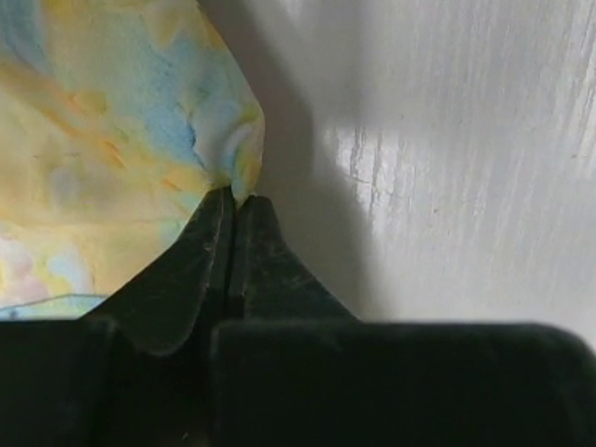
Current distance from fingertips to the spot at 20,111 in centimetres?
6.6
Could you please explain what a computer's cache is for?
A cache keeps frequently used data close at hand so that it can be reached more quickly.
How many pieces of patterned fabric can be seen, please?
There is one piece of patterned fabric.
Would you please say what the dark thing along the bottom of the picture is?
A black gripper
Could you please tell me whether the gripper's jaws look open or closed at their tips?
Closed at the tips
